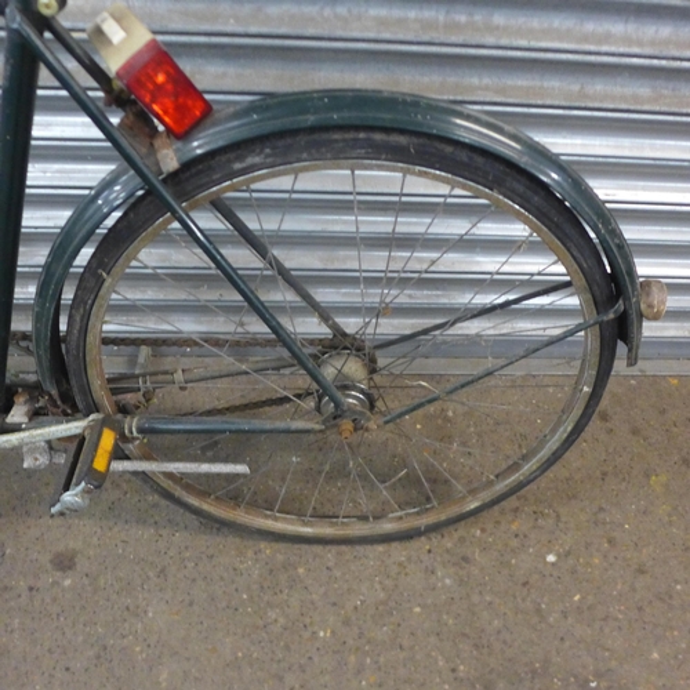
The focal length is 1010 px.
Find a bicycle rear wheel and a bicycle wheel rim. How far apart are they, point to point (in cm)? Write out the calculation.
Bicycle rear wheel: pixel (369, 323), depth: about 125.2 cm
Bicycle wheel rim: pixel (434, 505), depth: about 123.9 cm
Difference across the image: about 23.6 cm
Depth difference = 125.2 - 123.9 = 1.3 cm
Straight-line distance = sqrt(difference across the image^2 + depth difference^2) = sqrt(23.6^2 + 1.3^2) = 23.6 cm
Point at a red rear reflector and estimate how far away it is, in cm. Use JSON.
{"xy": [163, 89], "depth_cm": 86.6}
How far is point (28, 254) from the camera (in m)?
1.273
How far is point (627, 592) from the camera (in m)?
1.235
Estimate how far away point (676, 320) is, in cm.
142.8
